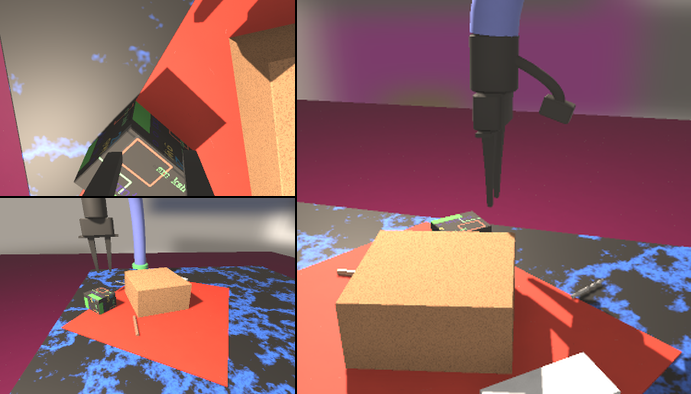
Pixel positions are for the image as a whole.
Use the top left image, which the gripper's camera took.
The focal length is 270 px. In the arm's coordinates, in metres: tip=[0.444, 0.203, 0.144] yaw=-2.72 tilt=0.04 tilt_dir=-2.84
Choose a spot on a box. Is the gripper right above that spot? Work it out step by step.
Box: at (141, 167)
Where the gripper would land: (153, 92)
Offset right in the picture ≈ -0.010 m
Offset up in the picture ≈ -0.042 m
Picture right, in the arm's axes = (cos(yaw), sin(yaw)) = (cos(-2.72), sin(-2.72)) = (-0.912, -0.409)
Picture up, in the arm's axes = (-sin(yaw), cos(yaw)) = (0.409, -0.912)
Move = offset right × picture right + offset up × picture up = -0.010 × (-0.912, -0.409) + (-0.042) × (0.409, -0.912) = (-0.008, 0.042) m
Target = tip + move = (0.444, 0.203) + (-0.008, 0.042) = (0.436, 0.245) m
Distance to move = √((-0.008)² + 0.042²) = 0.043 m
Lined up (within 0.02 m)? 0.043 ≥ 0.02, so no
